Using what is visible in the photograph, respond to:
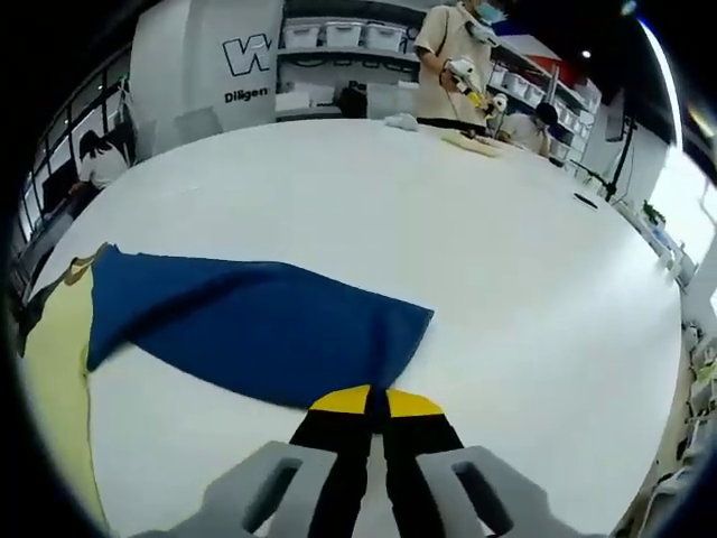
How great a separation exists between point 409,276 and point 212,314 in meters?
0.156

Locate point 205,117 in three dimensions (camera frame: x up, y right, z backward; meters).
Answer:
(1.323, -1.343, -1.192)

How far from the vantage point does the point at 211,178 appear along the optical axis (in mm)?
317

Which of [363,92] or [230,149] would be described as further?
[363,92]

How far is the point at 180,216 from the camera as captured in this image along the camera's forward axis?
232 millimetres

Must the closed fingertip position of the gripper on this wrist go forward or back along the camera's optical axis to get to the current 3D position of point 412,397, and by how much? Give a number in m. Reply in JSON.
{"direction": "back", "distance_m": 0.034}

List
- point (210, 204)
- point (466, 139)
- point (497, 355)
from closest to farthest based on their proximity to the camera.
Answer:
point (497, 355) < point (210, 204) < point (466, 139)

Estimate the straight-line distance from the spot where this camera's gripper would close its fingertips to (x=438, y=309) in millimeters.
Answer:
65

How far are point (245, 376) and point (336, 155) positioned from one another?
409 millimetres

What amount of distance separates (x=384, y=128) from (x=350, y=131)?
6.25 inches

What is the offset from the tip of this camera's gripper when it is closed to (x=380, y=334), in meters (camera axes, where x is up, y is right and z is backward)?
(0.023, -0.006, -0.013)

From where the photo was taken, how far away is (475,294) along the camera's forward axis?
18.3 cm

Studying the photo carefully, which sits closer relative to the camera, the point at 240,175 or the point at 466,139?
the point at 240,175

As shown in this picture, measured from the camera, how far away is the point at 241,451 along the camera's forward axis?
0.289ft

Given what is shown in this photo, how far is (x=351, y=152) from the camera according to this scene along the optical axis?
415 mm

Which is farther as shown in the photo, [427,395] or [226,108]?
[226,108]

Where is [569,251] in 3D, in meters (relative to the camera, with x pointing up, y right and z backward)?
(0.044, 0.293, -0.259)

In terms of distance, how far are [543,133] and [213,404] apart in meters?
2.548

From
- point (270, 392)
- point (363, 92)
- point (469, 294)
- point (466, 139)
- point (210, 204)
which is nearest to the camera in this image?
point (270, 392)

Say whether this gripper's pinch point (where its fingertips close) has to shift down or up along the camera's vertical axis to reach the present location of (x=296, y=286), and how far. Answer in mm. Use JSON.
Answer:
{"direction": "up", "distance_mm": 52}

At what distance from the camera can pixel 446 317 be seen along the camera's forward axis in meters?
0.164

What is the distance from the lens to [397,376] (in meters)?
0.126

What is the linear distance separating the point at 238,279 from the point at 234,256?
38mm

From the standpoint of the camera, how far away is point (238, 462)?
0.271 ft

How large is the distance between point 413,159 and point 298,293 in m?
0.383

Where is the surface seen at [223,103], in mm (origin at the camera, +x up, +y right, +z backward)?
(1768, -1481, -1492)

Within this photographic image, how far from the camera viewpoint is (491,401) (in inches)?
4.75
